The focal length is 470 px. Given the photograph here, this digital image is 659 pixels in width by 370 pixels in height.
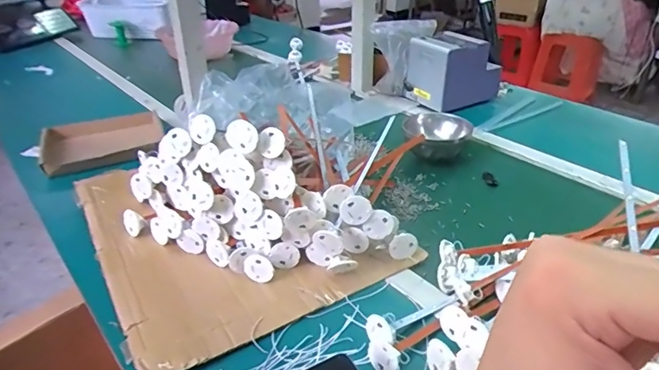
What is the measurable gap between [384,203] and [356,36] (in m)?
0.538

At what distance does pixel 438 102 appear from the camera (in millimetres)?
1073

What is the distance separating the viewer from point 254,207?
1.934ft

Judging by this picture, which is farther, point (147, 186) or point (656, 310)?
point (147, 186)

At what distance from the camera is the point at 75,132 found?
949mm

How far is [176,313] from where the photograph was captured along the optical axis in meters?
0.572

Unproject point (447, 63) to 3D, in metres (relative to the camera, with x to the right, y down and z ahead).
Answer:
(0.252, -0.259, 1.008)

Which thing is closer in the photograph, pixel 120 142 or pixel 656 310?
pixel 656 310

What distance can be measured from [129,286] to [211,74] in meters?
0.437

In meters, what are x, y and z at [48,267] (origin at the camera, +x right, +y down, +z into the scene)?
(-1.056, 0.308, 1.770)

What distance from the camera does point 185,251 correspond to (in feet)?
2.154

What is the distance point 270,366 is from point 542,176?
62.1 cm

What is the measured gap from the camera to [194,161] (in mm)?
649

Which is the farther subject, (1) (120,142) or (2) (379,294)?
(1) (120,142)

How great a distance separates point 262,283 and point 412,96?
69.5cm

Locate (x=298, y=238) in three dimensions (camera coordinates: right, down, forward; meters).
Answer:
(-0.040, 0.068, 0.600)

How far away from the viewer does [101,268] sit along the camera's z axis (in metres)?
0.634

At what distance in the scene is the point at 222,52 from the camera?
156.3cm

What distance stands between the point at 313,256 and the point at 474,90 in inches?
26.76

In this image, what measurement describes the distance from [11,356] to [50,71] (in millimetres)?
724

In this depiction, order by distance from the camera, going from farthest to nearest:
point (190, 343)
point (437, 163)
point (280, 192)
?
point (437, 163) → point (280, 192) → point (190, 343)

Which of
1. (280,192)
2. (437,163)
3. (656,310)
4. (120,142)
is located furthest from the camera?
(120,142)

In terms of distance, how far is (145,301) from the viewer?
60.3 centimetres
